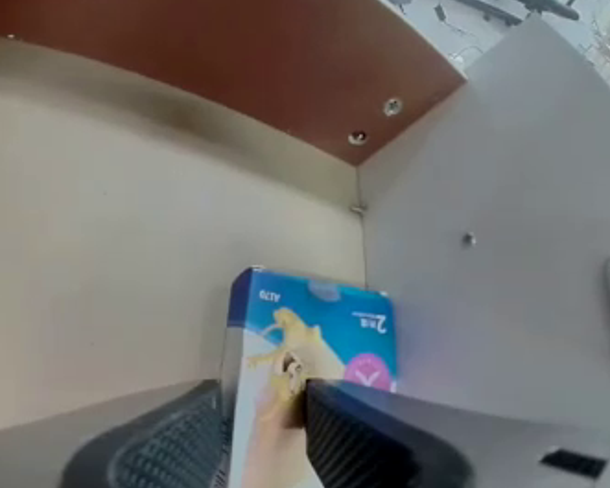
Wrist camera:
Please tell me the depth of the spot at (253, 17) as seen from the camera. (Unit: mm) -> 106mm from the camera.
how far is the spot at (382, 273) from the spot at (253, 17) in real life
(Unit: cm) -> My estimate is 15.5cm.
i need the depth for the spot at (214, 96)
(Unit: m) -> Roughly 0.144m.
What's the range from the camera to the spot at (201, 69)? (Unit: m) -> Its depth is about 0.127m.
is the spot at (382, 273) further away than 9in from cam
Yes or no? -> no
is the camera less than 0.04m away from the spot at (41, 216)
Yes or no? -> no
